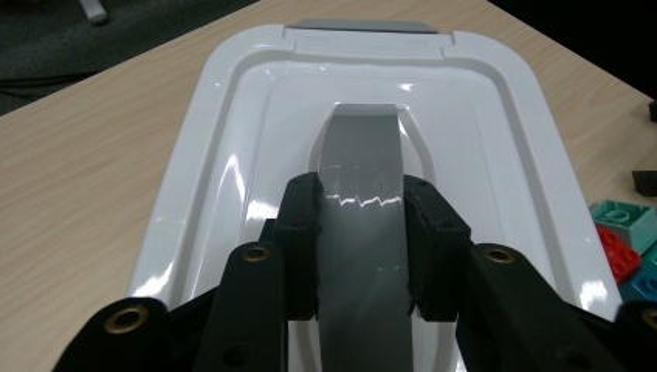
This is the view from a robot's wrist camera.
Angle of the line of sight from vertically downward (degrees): 29 degrees
